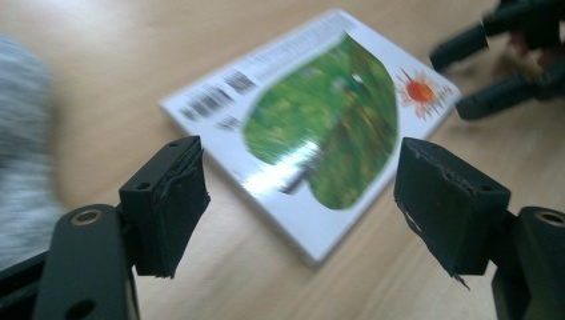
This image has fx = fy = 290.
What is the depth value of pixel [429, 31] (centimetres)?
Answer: 27.3 centimetres
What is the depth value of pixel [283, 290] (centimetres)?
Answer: 14.7 centimetres
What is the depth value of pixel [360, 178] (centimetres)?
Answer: 16.8 centimetres
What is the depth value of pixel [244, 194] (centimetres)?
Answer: 17.0 centimetres
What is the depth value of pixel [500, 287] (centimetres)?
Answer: 6.7 centimetres
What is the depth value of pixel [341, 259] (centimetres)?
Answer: 15.9 centimetres
